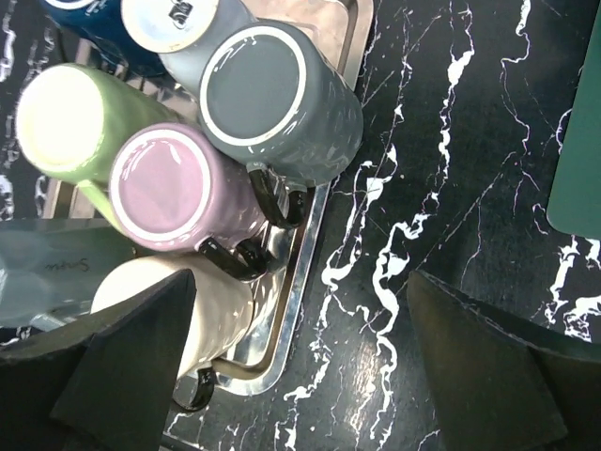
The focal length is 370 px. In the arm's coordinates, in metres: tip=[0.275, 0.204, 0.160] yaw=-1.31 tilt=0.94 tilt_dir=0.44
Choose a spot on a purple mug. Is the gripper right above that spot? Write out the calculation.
Purple mug: at (182, 197)
Spot straight below the gripper: (346, 263)
Gap right in the picture: about -0.090 m
Gap up in the picture: about 0.044 m
Picture right, in the arm's axes = (cos(yaw), sin(yaw)) = (cos(-1.31), sin(-1.31)) = (0.258, -0.966)
Picture up, in the arm's axes = (-sin(yaw), cos(yaw)) = (0.966, 0.258)
Move = gap right * picture right + gap up * picture up = -0.090 * (0.258, -0.966) + 0.044 * (0.966, 0.258) = (0.019, 0.098) m
Goal = tip + move = (0.275, 0.204) + (0.019, 0.098) = (0.294, 0.302) m
Distance to move = sqrt(0.019^2 + 0.098^2) = 0.100 m
Lined up (within 0.02 m)? 0.100 >= 0.02, so no
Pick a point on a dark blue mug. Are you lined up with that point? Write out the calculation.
Dark blue mug: at (95, 19)
Spot straight below the gripper: (346, 263)
Gap right in the picture: about -0.160 m
Gap up in the picture: about 0.171 m
Picture right, in the arm's axes = (cos(yaw), sin(yaw)) = (cos(-1.31), sin(-1.31)) = (0.258, -0.966)
Picture up, in the arm's axes = (-sin(yaw), cos(yaw)) = (0.966, 0.258)
Move = gap right * picture right + gap up * picture up = -0.160 * (0.258, -0.966) + 0.171 * (0.966, 0.258) = (0.124, 0.199) m
Goal = tip + move = (0.275, 0.204) + (0.124, 0.199) = (0.399, 0.403) m
Distance to move = sqrt(0.124^2 + 0.199^2) = 0.234 m
Lined up (within 0.02 m)? 0.234 >= 0.02, so no
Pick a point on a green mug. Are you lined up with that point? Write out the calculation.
Green mug: at (78, 113)
Spot straight below the gripper: (346, 263)
Gap right in the picture: about -0.163 m
Gap up in the picture: about 0.102 m
Picture right, in the arm's axes = (cos(yaw), sin(yaw)) = (cos(-1.31), sin(-1.31)) = (0.258, -0.966)
Picture up, in the arm's axes = (-sin(yaw), cos(yaw)) = (0.966, 0.258)
Move = gap right * picture right + gap up * picture up = -0.163 * (0.258, -0.966) + 0.102 * (0.966, 0.258) = (0.056, 0.184) m
Goal = tip + move = (0.275, 0.204) + (0.056, 0.184) = (0.331, 0.388) m
Distance to move = sqrt(0.056^2 + 0.184^2) = 0.192 m
Lined up (within 0.02 m)? 0.192 >= 0.02, so no
